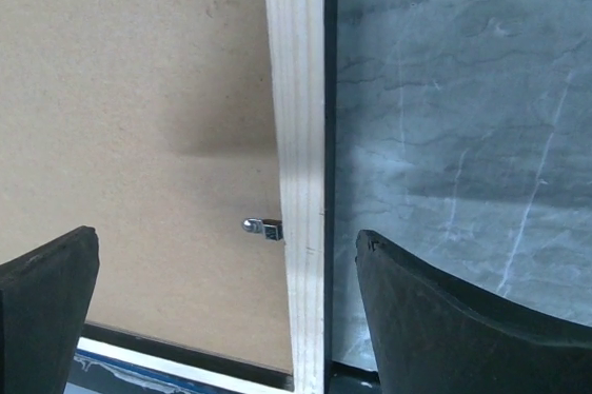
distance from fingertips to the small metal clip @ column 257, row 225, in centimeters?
roughly 3.9 centimeters
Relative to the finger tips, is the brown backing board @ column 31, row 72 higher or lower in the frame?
higher
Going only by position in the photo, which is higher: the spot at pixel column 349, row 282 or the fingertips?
the fingertips
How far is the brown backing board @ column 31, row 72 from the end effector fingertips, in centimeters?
roughly 10.2 centimeters
